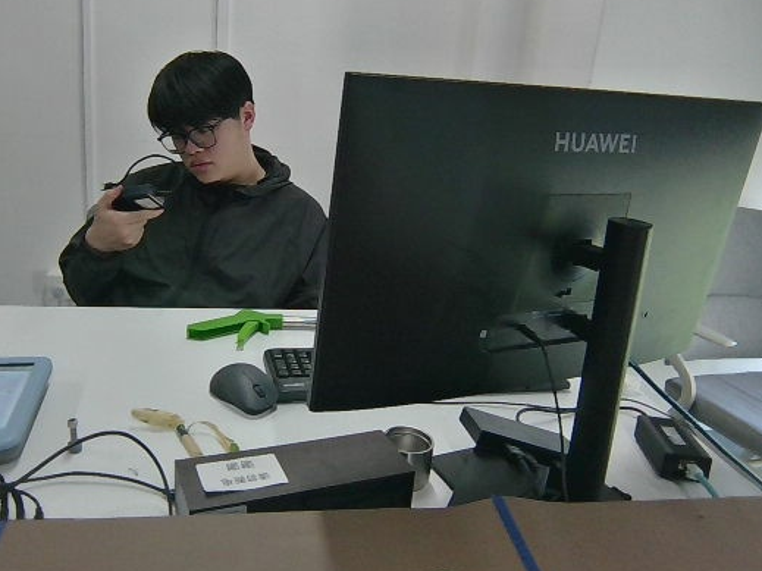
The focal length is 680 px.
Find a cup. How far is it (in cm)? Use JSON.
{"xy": [408, 439], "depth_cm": 76.3}
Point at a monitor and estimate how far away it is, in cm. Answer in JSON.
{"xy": [474, 187], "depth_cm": 61.1}
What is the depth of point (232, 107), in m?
1.335
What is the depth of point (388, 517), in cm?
55.2
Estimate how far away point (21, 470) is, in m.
0.737
